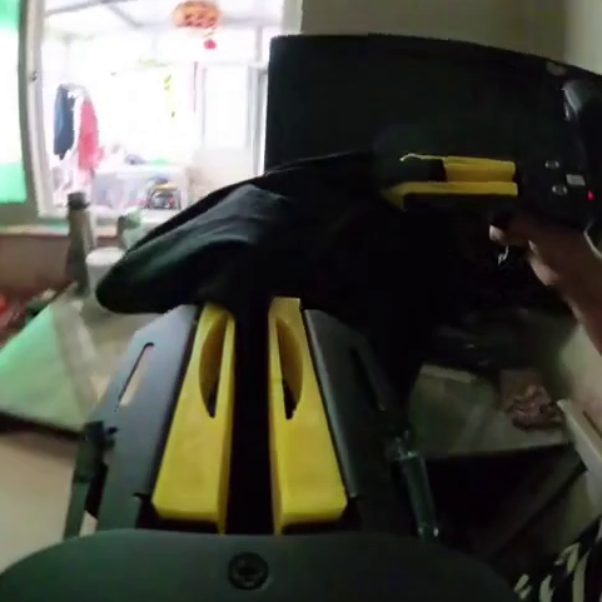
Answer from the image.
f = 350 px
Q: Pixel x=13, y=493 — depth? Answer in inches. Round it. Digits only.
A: 18
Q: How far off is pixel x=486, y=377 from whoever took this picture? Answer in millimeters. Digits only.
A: 860
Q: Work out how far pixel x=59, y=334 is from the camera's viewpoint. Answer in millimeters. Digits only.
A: 792
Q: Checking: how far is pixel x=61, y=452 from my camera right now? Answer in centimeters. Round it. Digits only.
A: 56
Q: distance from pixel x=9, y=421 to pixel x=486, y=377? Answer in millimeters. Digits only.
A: 1173
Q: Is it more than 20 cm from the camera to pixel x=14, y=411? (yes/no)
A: Yes.
